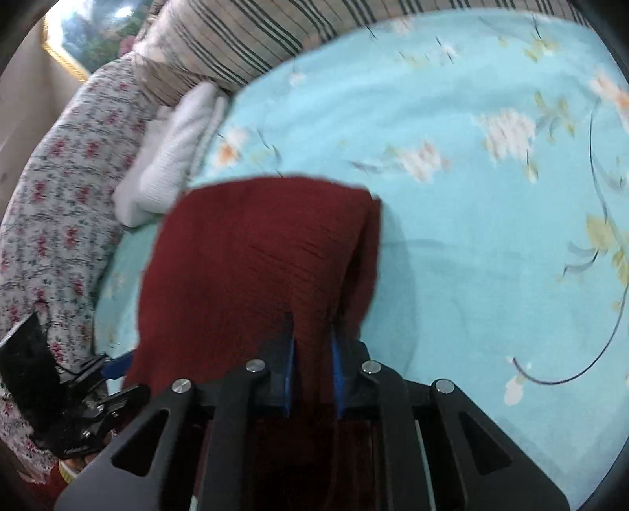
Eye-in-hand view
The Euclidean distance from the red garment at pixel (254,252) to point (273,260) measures 0.6 in.
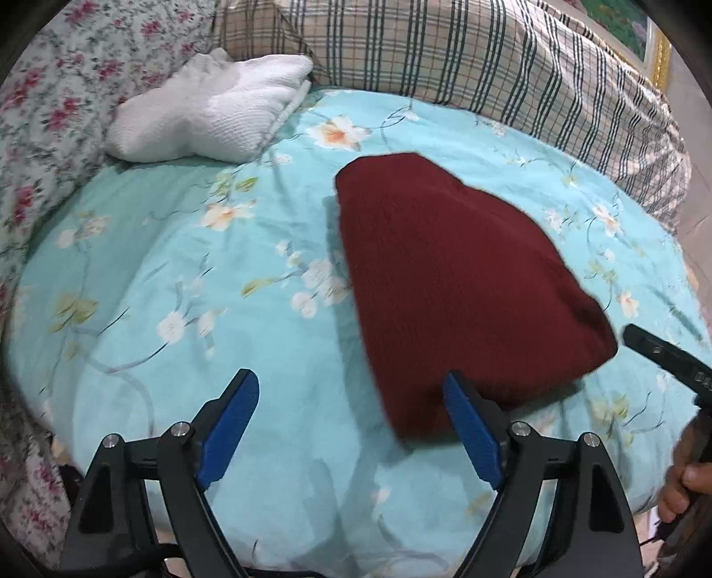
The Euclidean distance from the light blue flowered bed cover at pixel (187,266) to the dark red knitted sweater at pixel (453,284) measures 9.1 in.
